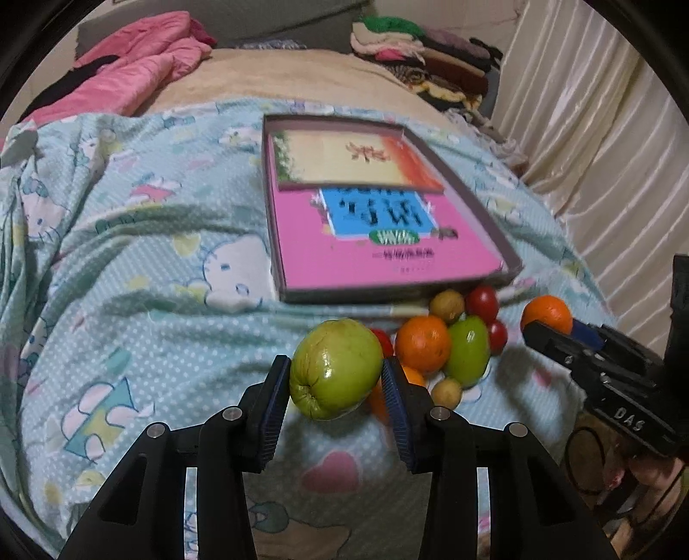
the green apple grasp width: 5 cm
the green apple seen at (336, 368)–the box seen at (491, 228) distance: 24 cm
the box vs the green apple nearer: the green apple
